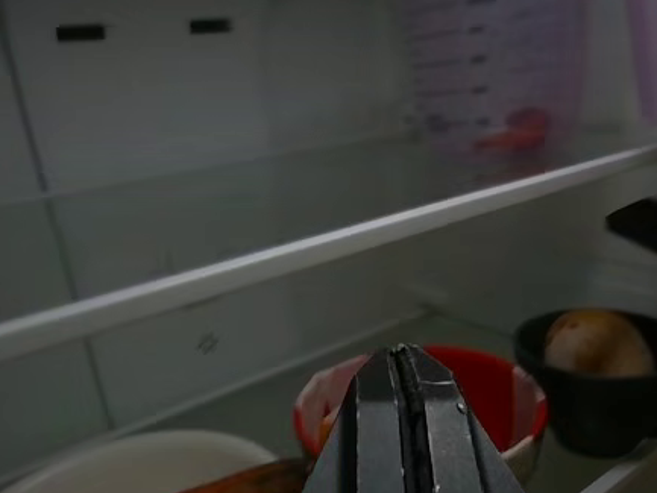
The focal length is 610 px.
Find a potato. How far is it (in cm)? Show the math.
Location: (598, 340)
Opposite edges: (545, 343), (647, 343)
Size in the image = 647 - 545 = 102 px
Actual size ≈ 5.8 cm
Distance = focal length * actual size / size in the image = 610 * 5.8 / 102 = 34.7 cm
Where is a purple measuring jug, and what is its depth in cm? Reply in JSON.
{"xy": [518, 50], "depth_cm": 30.0}
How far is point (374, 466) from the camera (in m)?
0.075
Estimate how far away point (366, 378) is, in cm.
9.2
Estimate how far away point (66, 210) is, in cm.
39.9
